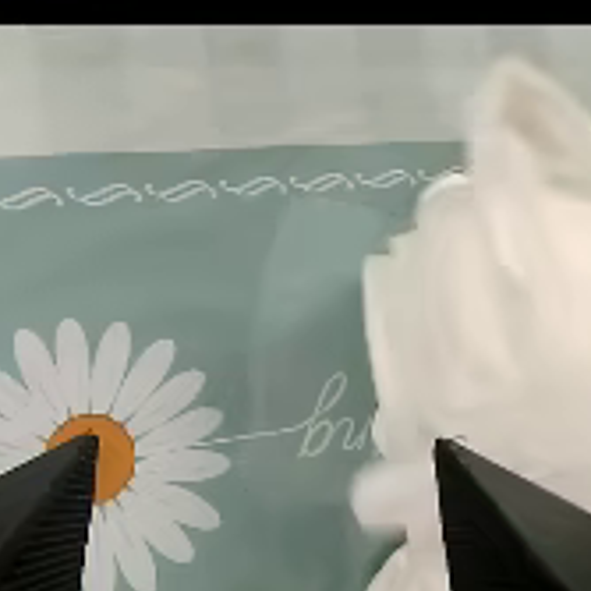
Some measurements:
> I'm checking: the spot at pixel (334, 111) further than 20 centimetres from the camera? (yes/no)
Yes
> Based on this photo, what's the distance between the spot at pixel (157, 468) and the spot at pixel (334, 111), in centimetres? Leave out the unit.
19.2
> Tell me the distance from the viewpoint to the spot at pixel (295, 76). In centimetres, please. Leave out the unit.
41.6
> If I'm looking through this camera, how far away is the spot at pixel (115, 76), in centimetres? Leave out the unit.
38.4
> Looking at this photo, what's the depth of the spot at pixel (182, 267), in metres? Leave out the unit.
0.381
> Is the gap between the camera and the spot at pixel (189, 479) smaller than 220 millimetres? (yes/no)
No
